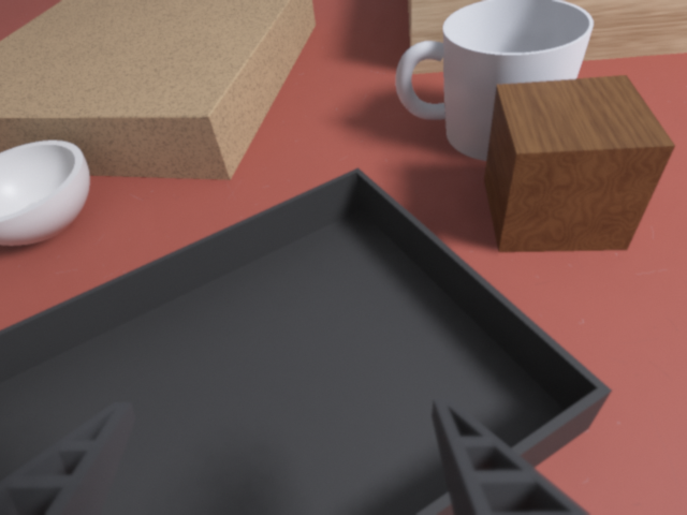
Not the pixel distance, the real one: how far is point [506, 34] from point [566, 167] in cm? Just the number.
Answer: 15
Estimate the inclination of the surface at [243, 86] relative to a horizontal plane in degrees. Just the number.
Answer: 90
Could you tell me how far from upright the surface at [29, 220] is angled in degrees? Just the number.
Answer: 7
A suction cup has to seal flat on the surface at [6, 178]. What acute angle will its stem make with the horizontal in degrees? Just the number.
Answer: 22
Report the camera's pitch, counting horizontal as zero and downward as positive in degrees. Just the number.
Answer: 46
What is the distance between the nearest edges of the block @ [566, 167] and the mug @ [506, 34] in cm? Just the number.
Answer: 1
